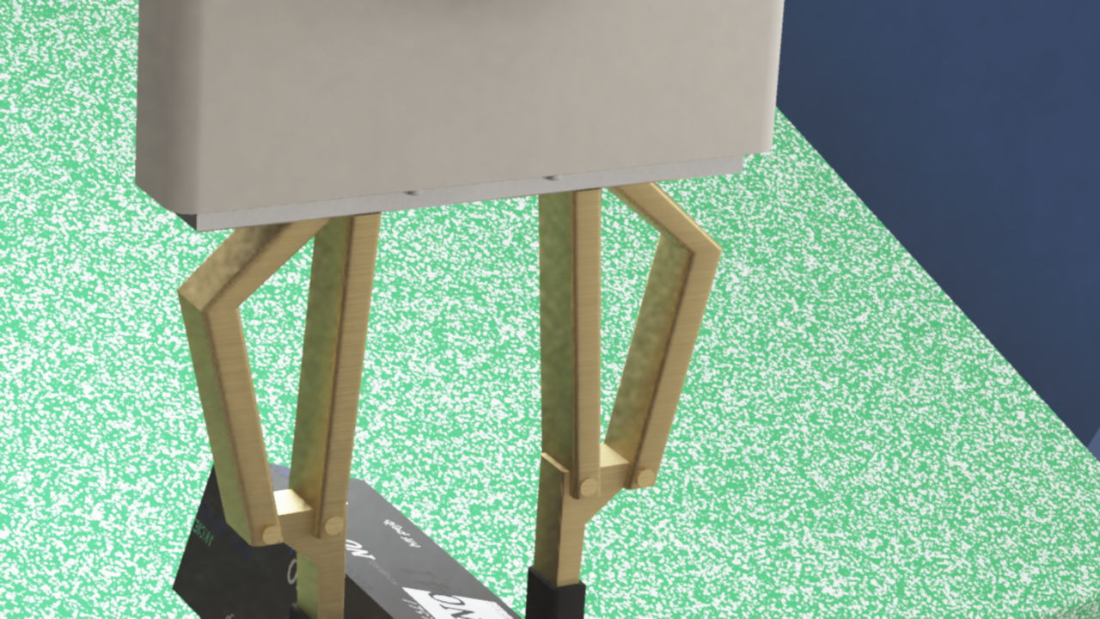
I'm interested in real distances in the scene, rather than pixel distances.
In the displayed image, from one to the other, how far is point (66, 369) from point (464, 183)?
527mm

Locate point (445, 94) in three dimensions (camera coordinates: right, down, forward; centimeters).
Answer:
(-2.2, -4.6, 81.9)

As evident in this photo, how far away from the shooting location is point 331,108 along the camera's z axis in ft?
2.647

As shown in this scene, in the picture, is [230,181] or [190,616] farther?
[190,616]

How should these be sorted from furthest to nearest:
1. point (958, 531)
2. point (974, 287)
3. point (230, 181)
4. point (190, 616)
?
point (974, 287) > point (958, 531) > point (190, 616) > point (230, 181)

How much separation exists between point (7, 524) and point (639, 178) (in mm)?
468

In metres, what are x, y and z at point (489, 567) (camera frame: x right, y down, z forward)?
(-0.021, 0.090, 1.332)

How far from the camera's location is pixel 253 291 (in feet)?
2.688

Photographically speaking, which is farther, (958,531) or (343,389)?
(958,531)

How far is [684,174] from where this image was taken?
860 mm

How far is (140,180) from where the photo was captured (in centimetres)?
81.3

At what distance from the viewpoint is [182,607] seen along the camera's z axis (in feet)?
4.154

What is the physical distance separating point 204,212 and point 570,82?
0.088m

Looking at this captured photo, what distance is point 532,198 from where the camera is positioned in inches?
58.95

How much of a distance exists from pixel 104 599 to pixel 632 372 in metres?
0.413

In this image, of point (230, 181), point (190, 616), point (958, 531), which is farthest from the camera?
point (958, 531)

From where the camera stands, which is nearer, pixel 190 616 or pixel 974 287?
pixel 190 616

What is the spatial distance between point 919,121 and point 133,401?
68.3 centimetres

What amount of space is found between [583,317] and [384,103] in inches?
3.10

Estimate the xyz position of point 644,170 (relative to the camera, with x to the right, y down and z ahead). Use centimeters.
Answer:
(2.1, -3.1, 85.5)

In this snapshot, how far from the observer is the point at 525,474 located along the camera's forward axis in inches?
54.15

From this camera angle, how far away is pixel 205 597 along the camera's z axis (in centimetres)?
94.2

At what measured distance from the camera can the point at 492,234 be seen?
1472 mm
